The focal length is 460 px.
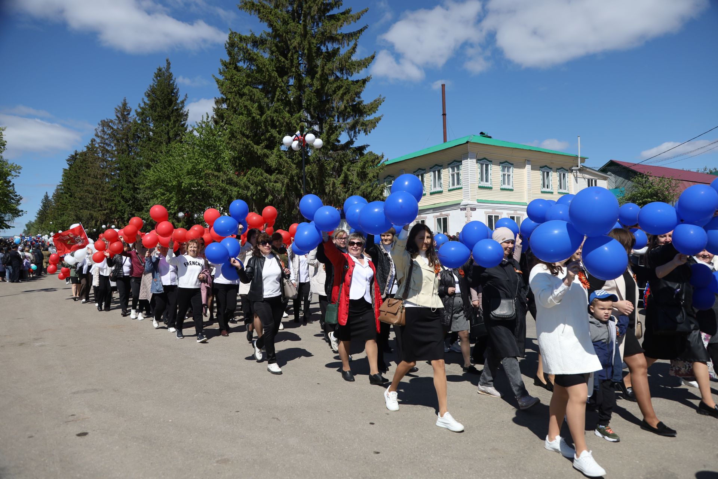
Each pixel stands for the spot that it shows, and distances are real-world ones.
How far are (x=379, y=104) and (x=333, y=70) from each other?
9.60 ft

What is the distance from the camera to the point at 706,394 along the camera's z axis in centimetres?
453

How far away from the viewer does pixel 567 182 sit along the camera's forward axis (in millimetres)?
33938

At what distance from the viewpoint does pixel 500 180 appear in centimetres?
3078

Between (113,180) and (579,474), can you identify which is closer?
(579,474)

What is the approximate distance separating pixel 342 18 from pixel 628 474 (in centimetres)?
2477

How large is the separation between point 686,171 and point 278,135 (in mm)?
50600

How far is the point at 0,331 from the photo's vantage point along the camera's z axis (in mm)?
9750

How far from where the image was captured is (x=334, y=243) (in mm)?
6082

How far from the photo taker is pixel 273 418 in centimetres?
449

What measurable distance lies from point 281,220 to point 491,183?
48.0ft

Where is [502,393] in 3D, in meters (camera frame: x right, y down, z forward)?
(1.66, 1.79, 5.29)

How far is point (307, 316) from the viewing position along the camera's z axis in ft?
35.1

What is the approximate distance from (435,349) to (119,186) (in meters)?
51.2

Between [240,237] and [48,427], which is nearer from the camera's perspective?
[48,427]

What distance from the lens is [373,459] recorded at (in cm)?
362

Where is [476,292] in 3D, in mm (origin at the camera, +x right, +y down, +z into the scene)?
(1618, 728, 6270)

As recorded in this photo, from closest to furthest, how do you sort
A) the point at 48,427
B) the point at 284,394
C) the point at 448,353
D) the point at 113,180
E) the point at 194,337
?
the point at 48,427 → the point at 284,394 → the point at 448,353 → the point at 194,337 → the point at 113,180

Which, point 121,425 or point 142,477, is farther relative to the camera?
point 121,425

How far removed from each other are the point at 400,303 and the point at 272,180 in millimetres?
18929

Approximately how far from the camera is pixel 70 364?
265 inches

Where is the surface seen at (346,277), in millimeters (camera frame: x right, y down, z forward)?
(-161, 474, 5695)

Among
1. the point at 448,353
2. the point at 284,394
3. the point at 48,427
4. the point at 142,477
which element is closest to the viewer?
the point at 142,477
